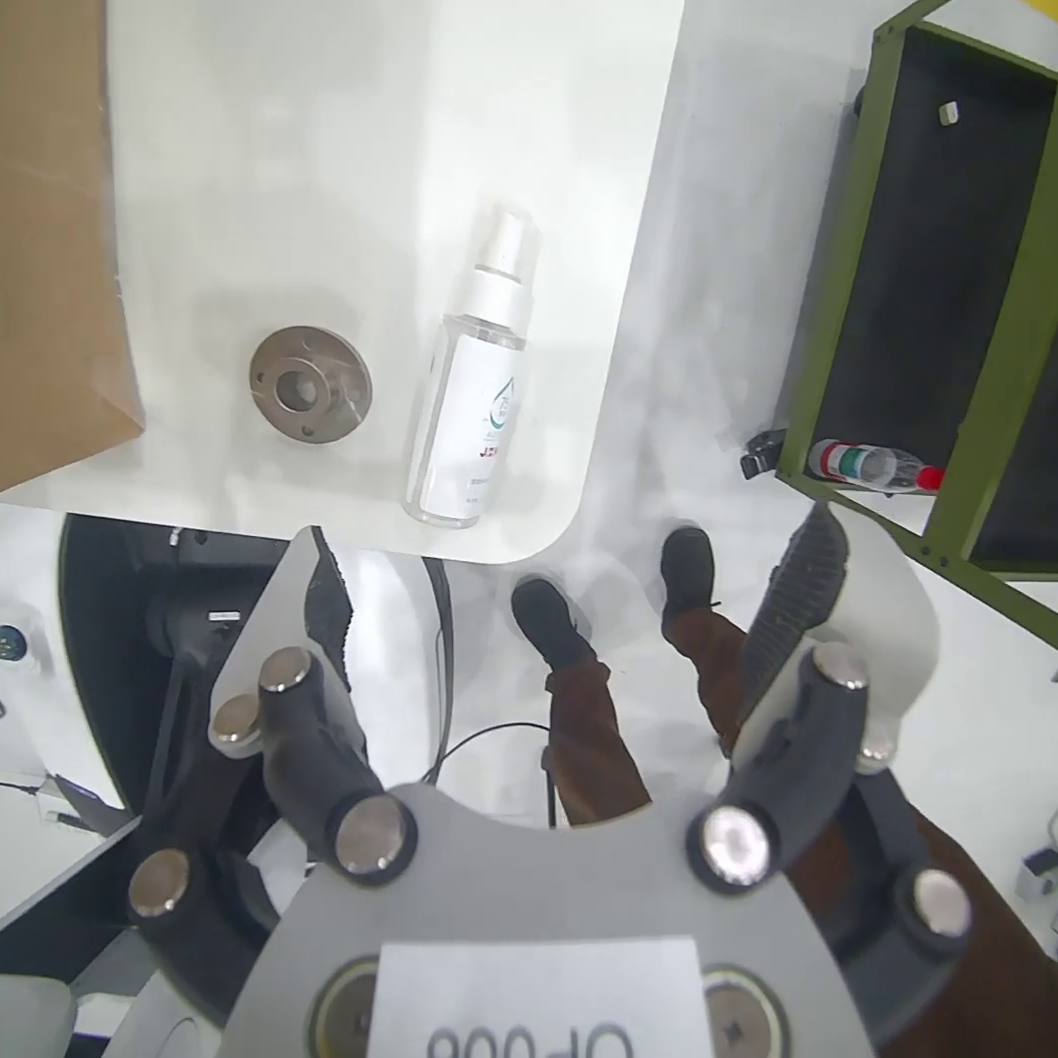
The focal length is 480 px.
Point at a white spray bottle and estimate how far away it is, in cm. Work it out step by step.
Location: (481, 340)
Edge pixels: (442, 525), (509, 208)
Size in the image = √((509 - 442)² + (525 - 208)²) = 324 px
True size ≈ 15.1 cm
Distance from the camera = focal length × true size / size in the image = 480 × 15.1 / 324 = 22.4 cm
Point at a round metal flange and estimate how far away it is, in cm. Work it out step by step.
Location: (312, 384)
Edge pixels: (270, 422), (348, 344)
Size in the image = √((348 - 270)² + (422 - 344)²) = 110 px
True size ≈ 5.2 cm
Distance from the camera = focal length × true size / size in the image = 480 × 5.2 / 110 = 22.7 cm
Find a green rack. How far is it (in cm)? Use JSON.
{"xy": [1019, 307], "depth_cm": 42.4}
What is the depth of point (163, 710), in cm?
65.3
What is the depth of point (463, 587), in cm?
95.6
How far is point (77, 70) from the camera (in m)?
0.170
